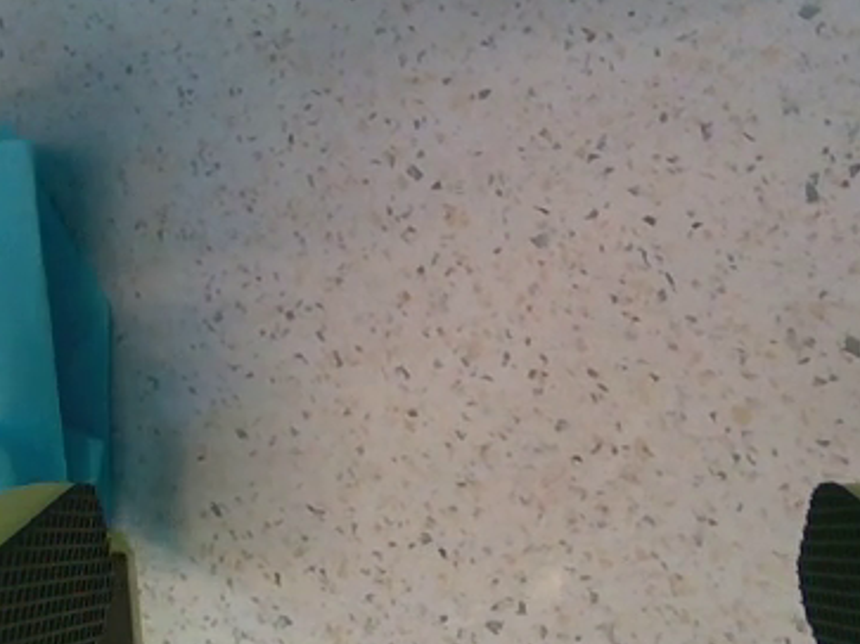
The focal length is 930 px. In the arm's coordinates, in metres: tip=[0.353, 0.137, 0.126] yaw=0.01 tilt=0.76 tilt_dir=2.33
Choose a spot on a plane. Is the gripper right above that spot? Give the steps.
Plane: at (8, 285)
Where the gripper would land: (767, 385)
Gap right in the image ≈ -0.243 m
Gap up in the image ≈ 0.018 m
Image right, in the arm's axes = (cos(yaw), sin(yaw)) = (cos(0.01), sin(0.01)) = (1.000, 0.010)
Image up, in the arm's axes = (-sin(yaw), cos(yaw)) = (-0.010, 1.000)
Move = gap right × image right + gap up × image up = -0.243 × (1.000, 0.010) + 0.018 × (-0.010, 1.000) = (-0.243, 0.016) m
Goal = tip + move = (0.353, 0.137) + (-0.243, 0.016) = (0.110, 0.153) m
Distance to move = √((-0.243)² + 0.016²) = 0.244 m
Lined up (within 0.02 m)? 0.244 ≥ 0.02, so no
